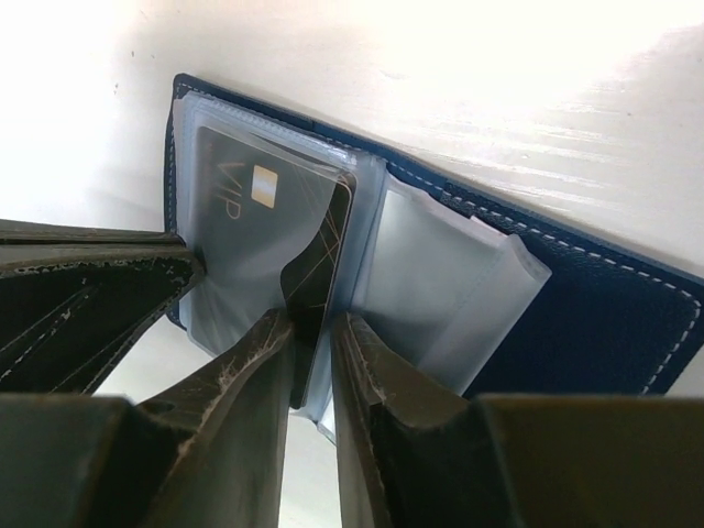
**From this vantage point, how far off is pixel <42, 336>? I need it in cm. Answer in JSON.**
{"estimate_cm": 13.2}

**Who's farther from the camera here, pixel <136, 166> or pixel <494, 184>? Answer in JSON.**
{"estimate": "pixel <136, 166>"}

**am i right that pixel <399, 237> is further from camera than pixel <661, 292>
Answer in JSON.**
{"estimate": true}

**How far away from the viewer does pixel <603, 241> sit? I need it in cm. Answer in JSON.**
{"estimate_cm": 10.7}

**Depth reading at pixel <630, 143>? I need it in cm. Answer in JSON.**
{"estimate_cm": 10.0}

